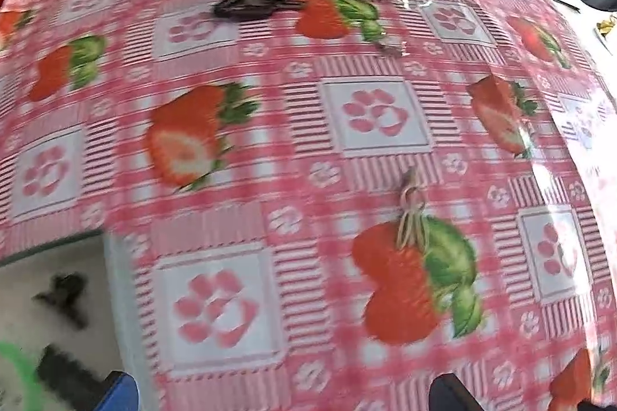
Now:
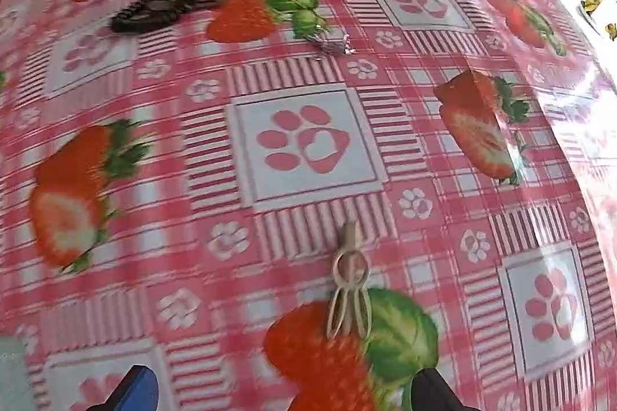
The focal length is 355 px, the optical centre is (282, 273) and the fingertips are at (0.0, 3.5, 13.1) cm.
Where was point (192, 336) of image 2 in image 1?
[296, 241]
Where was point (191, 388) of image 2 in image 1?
[292, 282]
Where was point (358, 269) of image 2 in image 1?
[418, 202]
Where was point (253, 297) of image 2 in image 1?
[343, 215]
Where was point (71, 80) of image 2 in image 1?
[179, 49]
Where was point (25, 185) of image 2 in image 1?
[140, 123]
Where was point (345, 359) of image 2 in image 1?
[411, 264]
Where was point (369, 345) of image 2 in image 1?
[427, 256]
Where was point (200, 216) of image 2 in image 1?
[302, 156]
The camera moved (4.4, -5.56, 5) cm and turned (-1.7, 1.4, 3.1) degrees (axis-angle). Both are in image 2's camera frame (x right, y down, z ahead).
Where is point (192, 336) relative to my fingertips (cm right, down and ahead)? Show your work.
In image 1: (296, 241)
Lens distortion: small
Corrected for the turn = (296, 241) rotated by (1.7, -1.4, -3.1) degrees = (285, 230)
Shift in y = 230 - 336 = -106 px
Pixels from centre = 230 - 273 = -43 px
Depth = (focal length × move down - pixels from centre × move ahead) / shift = (355 × (-5.56) - (-43) × 5) / (-106) = (-1973.8 - (-215)) / (-106) = -1758.8 / (-106) = 16.6 cm
Right of the camera ≈ -4.4 cm
Down from the camera ≈ 3.0 cm
From the fingertips = (right, down, depth) - fingertips = (-4.4, 3.0, 16.6) - (0.0, 3.5, 13.1) = (-4.4, -0.5, 3.5) cm
Would closing now pinch that exact spot? no
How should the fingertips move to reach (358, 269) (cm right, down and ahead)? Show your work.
In image 1: (418, 202)
Lens distortion: too large to triangulate
Depth by eye ≈ 16.7 cm
Right of the camera = (x - centre x) × depth / focal length = (358 - 282) × 16.7 / 355 = 3.6 cm
Down from the camera = (y - centre y) × depth / focal length = (269 - 273) × 16.7 / 355 = -0.2 cm
From the fingertips = (right, down, depth) - fingertips = (3.6, -0.2, 16.7) - (0.0, 3.5, 13.1) = (3.6, -3.7, 3.6) cm
Would closing now pinch that exact spot? no
